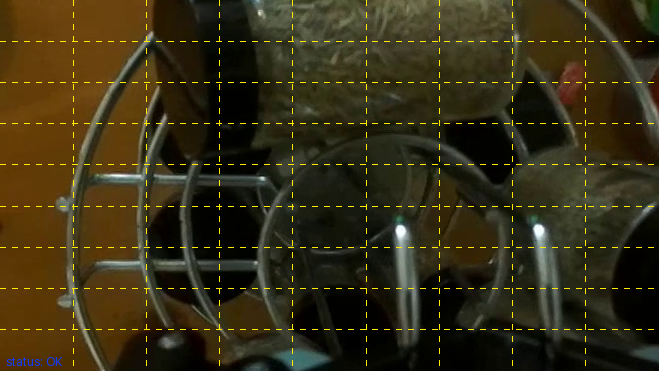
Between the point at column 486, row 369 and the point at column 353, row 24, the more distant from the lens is the point at column 353, row 24.
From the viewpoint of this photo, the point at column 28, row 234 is 0.409 m away.
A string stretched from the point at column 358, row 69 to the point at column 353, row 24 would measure 0.011 m.
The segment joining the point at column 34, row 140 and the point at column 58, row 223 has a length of 0.047 m.
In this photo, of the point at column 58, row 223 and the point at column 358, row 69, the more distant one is the point at column 58, row 223.
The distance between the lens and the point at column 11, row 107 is 0.397 m.
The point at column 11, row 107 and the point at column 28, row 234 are 0.070 m apart.
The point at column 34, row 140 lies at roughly 0.401 m from the camera.
